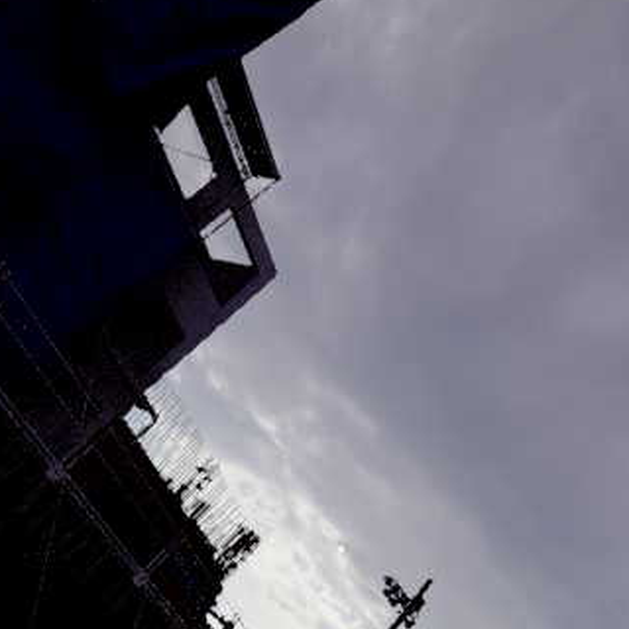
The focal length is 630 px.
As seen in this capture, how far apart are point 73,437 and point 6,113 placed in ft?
32.8

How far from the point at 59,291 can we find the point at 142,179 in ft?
13.0

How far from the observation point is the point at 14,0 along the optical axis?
1437 centimetres

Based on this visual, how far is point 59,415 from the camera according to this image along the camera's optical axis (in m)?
21.1

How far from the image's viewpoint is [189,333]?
22.2 m

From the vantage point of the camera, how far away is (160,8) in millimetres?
16989

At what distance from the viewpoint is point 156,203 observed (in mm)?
18192

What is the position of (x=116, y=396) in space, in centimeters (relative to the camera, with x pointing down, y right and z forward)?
(276, -681, 2030)

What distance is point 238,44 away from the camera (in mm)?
18852

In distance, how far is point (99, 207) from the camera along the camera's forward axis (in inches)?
662

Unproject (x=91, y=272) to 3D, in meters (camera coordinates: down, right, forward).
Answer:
(-1.18, -6.33, 16.95)

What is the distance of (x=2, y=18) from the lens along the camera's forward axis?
14231 mm

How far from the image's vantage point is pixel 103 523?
13.0 meters

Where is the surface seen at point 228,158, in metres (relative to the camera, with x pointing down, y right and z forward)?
(-5.25, -3.18, 22.17)

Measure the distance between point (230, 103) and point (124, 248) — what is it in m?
6.49
